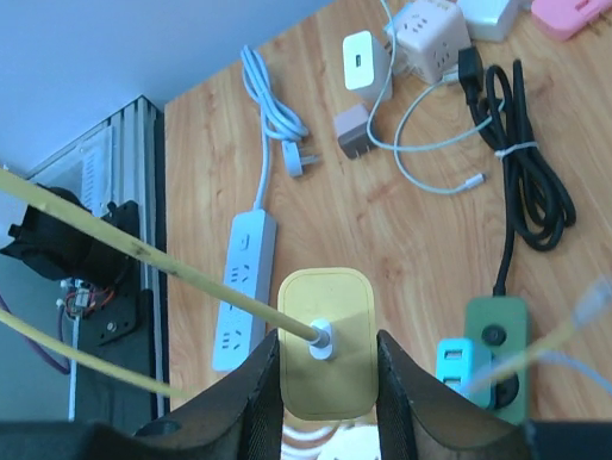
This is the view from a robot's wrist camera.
depth of the green power strip at (497,319) (millimetres) = 345
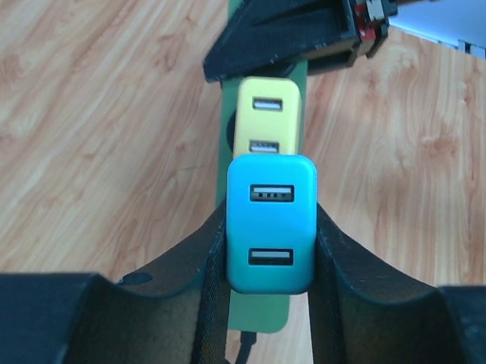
depth of the teal two-port plug at (272,188) (millimetres) = 103
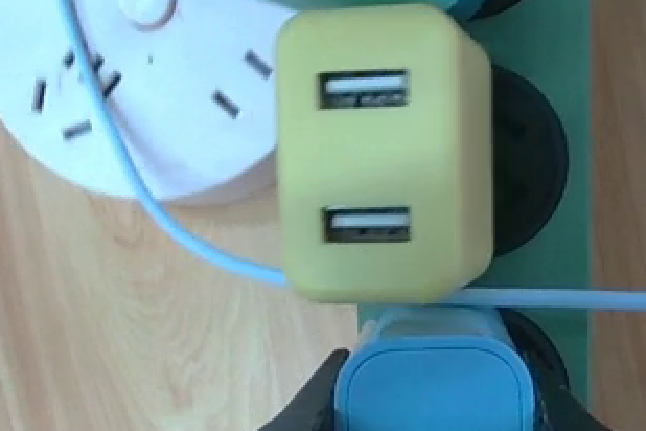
depth of the yellow plug (millimetres) = 105
